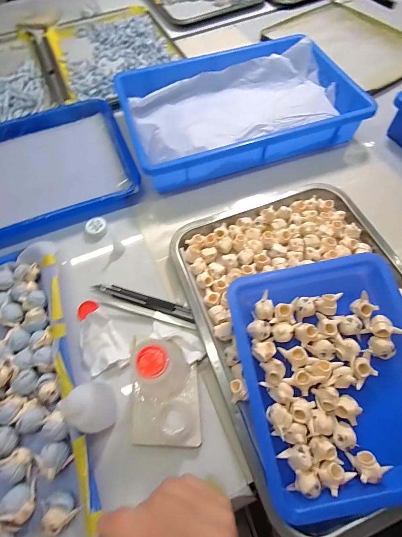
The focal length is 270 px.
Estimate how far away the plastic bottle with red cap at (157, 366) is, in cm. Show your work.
Edge pixels: (159, 339), (159, 402)
Physical size ≈ 6.2 cm
Size in pixels = 402 − 339 = 63 px
Distance = focal length × physical size / size in pixels = 270 × 6.2 / 63 = 26.6 cm
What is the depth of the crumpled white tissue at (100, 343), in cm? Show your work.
Edge pixels: (86, 300), (120, 368)
Physical size ≈ 8.8 cm
Size in pixels = √((120 − 86)² + (368 − 300)²) = 76 px
Distance = focal length × physical size / size in pixels = 270 × 8.8 / 76 = 31.3 cm
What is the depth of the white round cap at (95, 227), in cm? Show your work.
Edge pixels: (84, 226), (106, 226)
Physical size ≈ 3.2 cm
Size in pixels = 106 − 84 = 22 px
Distance = focal length × physical size / size in pixels = 270 × 3.2 / 22 = 39.3 cm
